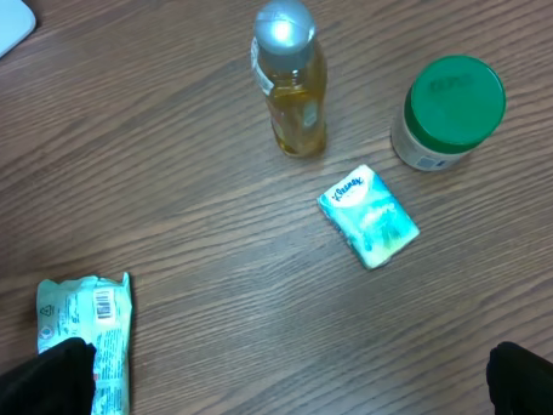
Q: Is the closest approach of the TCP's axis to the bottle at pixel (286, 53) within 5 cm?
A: no
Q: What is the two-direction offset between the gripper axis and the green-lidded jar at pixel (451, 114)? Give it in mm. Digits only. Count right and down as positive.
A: (102, -23)
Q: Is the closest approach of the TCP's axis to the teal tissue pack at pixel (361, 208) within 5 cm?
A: no
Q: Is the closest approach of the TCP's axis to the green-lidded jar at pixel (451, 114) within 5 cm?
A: no
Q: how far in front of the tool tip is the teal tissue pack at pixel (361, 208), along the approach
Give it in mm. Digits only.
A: 224
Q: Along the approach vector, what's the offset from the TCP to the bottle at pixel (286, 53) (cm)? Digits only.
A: 14.8
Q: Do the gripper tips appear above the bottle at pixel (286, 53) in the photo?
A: no
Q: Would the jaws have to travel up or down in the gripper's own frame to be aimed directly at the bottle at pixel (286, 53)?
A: up
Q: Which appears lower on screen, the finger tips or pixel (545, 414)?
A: pixel (545, 414)
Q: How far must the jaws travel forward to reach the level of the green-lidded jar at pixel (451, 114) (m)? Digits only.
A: 0.203
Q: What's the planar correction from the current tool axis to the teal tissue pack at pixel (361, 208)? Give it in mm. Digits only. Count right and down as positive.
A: (48, 56)
